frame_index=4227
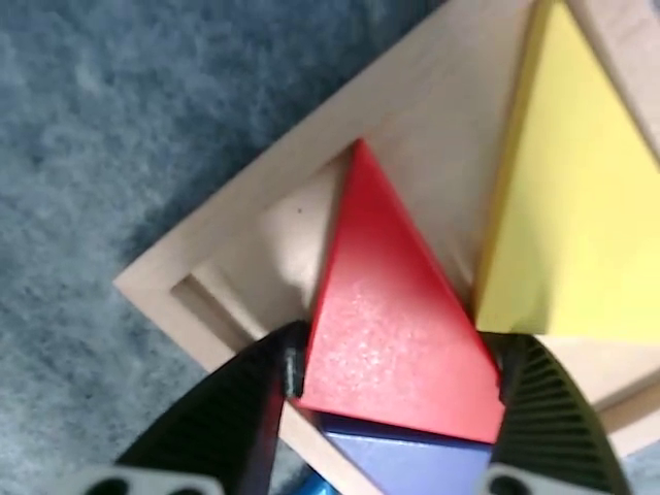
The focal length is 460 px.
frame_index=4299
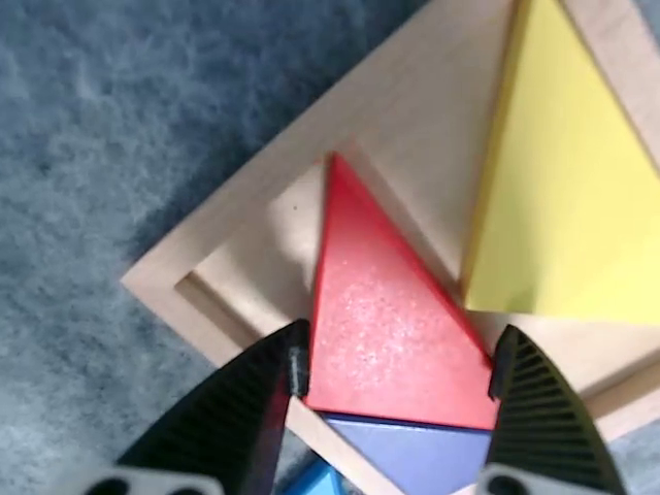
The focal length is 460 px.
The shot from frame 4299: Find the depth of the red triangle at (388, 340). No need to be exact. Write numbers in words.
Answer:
twelve centimetres
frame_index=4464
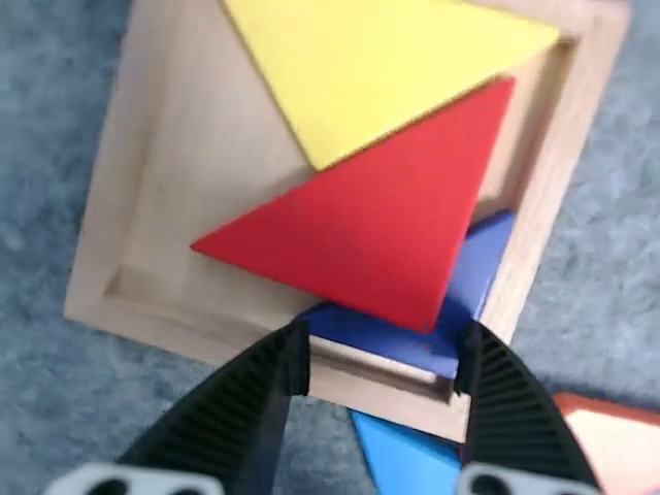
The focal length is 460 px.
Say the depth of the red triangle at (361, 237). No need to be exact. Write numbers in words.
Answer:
twelve centimetres
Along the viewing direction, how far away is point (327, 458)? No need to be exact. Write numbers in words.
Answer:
fourteen centimetres
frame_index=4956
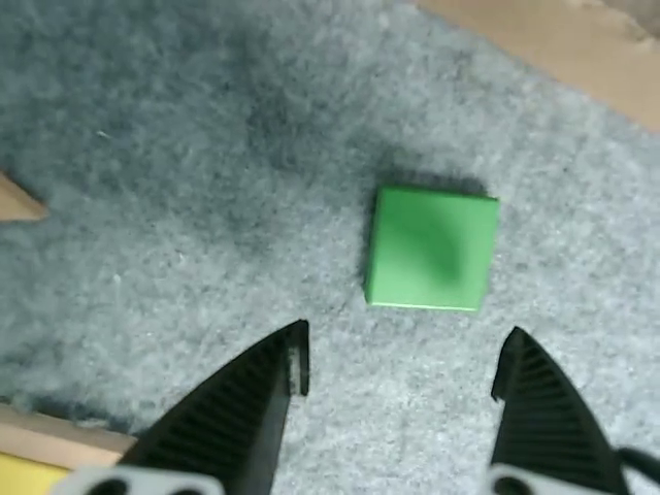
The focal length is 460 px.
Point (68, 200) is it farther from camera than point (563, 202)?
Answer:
nope
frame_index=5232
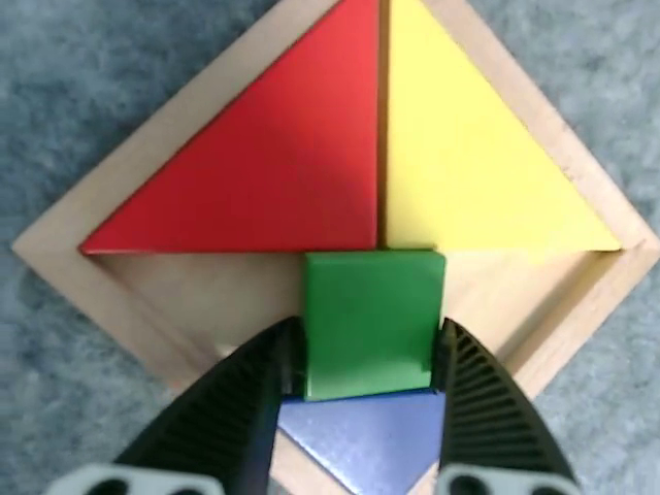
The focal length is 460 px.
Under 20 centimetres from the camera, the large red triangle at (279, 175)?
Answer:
yep
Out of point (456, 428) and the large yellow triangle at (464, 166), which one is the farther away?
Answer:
the large yellow triangle at (464, 166)
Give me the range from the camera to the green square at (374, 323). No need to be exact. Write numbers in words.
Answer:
eleven centimetres
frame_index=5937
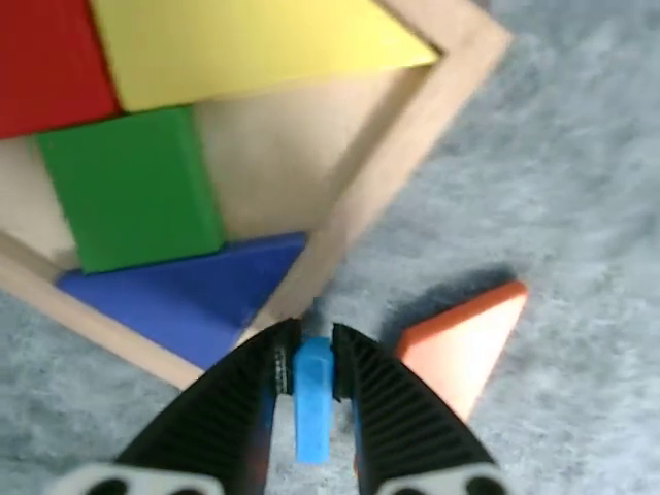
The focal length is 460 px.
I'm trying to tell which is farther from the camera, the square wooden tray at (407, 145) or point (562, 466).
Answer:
point (562, 466)
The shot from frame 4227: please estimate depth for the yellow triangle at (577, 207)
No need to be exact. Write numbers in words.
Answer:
ten centimetres
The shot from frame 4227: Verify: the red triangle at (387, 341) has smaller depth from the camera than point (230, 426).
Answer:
nope
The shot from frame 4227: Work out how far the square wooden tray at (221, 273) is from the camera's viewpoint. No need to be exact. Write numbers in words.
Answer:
eleven centimetres
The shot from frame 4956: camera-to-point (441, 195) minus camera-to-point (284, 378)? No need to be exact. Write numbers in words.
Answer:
three centimetres
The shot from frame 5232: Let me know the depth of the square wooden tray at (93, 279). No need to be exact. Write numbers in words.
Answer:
eleven centimetres
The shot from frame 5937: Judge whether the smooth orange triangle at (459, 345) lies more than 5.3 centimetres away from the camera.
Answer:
yep
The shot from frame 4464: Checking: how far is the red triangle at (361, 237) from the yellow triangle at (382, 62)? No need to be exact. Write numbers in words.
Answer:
five centimetres
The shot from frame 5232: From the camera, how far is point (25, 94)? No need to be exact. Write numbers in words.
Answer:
eleven centimetres
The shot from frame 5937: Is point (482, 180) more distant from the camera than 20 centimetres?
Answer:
nope
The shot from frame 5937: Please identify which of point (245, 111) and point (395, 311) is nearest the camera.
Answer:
point (245, 111)
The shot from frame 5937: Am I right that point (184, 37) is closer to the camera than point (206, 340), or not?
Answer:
yep
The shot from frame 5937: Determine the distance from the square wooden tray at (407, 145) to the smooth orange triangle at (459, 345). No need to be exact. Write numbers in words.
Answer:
six centimetres
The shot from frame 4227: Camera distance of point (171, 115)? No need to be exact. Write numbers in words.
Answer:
ten centimetres
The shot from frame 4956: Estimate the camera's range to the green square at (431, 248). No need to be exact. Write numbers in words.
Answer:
fourteen centimetres
